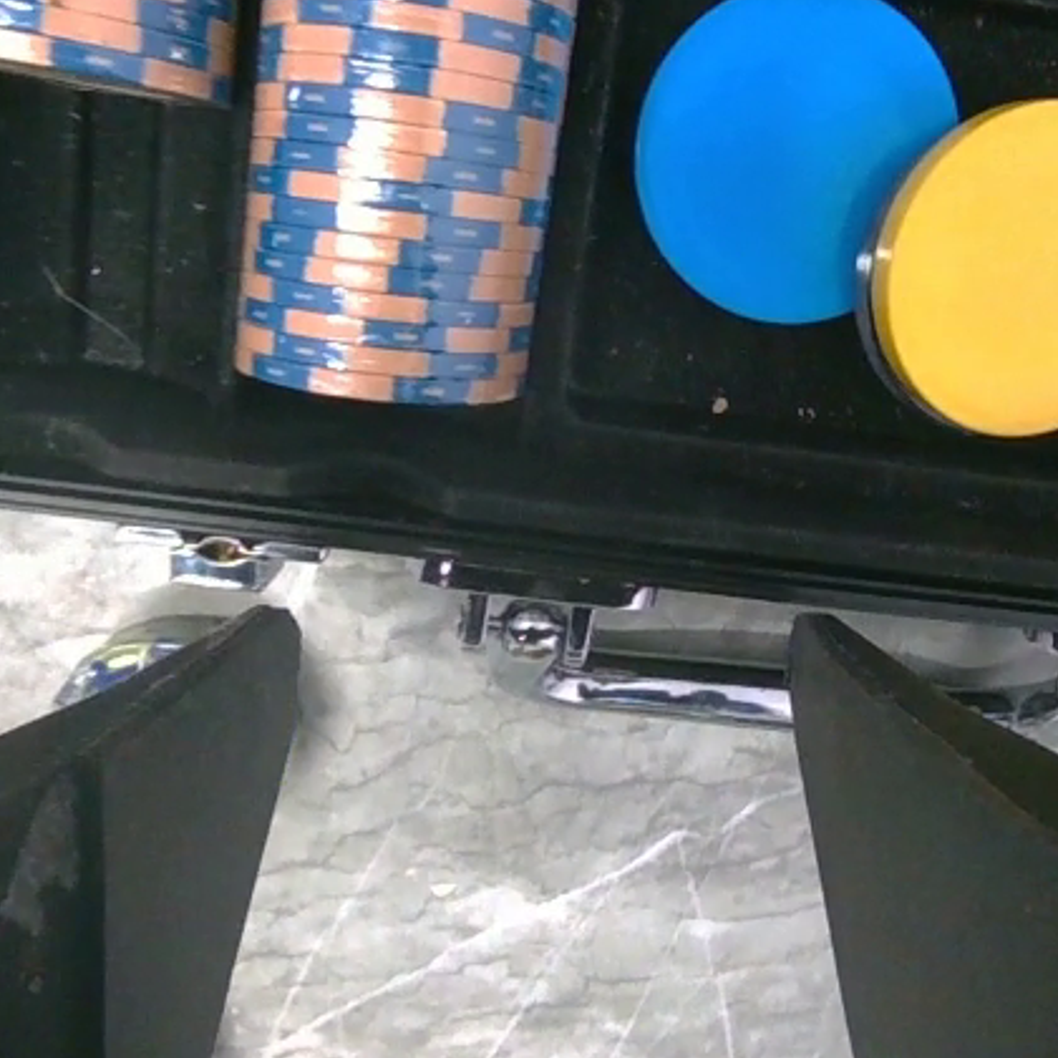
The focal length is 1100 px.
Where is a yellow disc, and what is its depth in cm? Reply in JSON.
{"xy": [1029, 260], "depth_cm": 16.1}
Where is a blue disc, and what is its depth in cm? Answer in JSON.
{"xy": [799, 107], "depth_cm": 16.1}
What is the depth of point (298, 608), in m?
0.191
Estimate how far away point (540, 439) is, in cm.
15.9
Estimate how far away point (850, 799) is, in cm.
11.2
